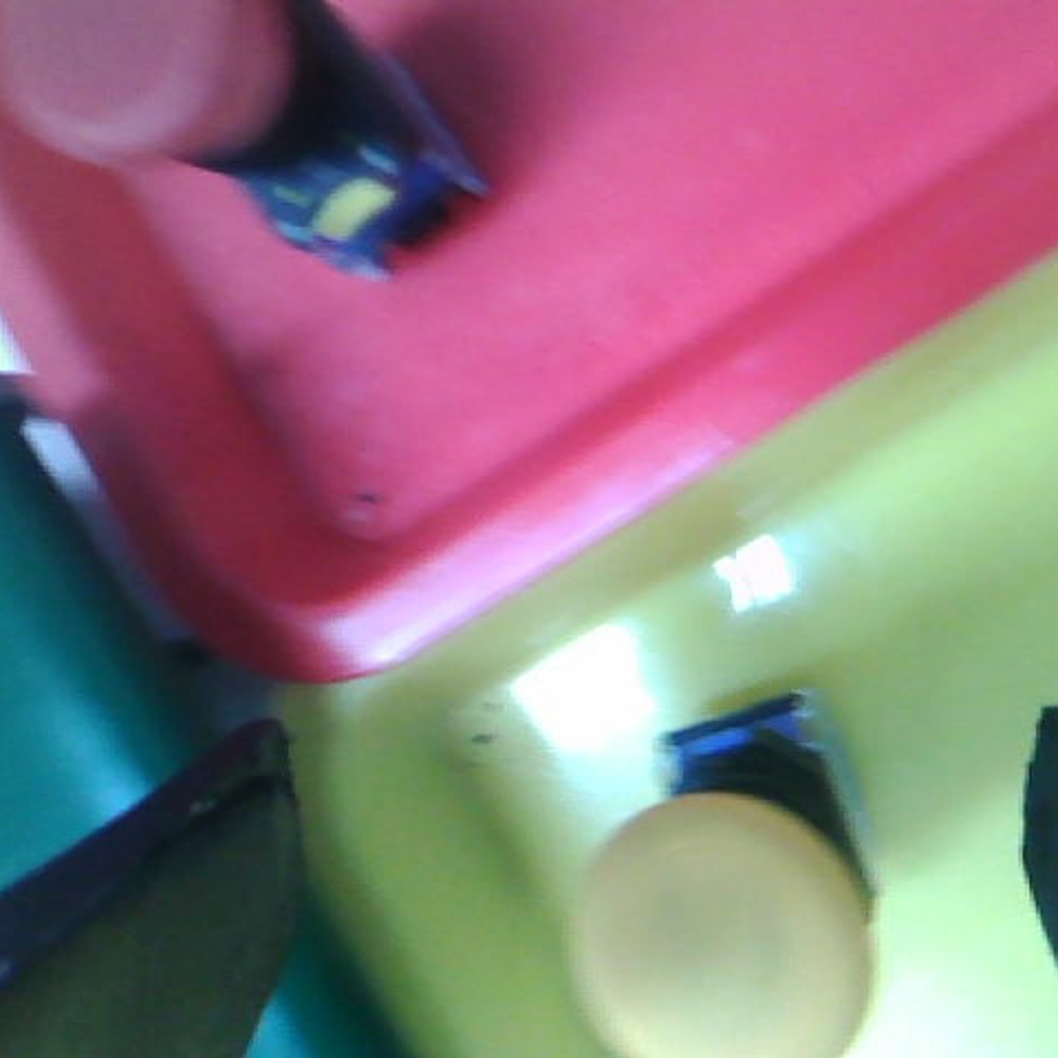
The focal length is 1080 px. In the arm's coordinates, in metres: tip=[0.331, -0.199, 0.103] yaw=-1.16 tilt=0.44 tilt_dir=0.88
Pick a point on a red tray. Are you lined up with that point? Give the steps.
Red tray: at (750, 192)
Going straight down, the gripper lands at: (773, 693)
Gap right in the image ≈ -0.004 m
Gap up in the image ≈ 0.092 m
Image right, in the arm's axes = (cos(yaw), sin(yaw)) = (cos(-1.16), sin(-1.16)) = (0.399, -0.917)
Image up, in the arm's axes = (-sin(yaw), cos(yaw)) = (0.917, 0.399)
Move = gap right × image right + gap up × image up = -0.004 × (0.399, -0.917) + 0.092 × (0.917, 0.399) = (0.083, 0.040) m
New position = tip + move = (0.331, -0.199) + (0.083, 0.040) = (0.414, -0.159) m
Distance to move = √(0.083² + 0.040²) = 0.092 m
Lined up (within 0.02 m)? 0.092 ≥ 0.02, so no
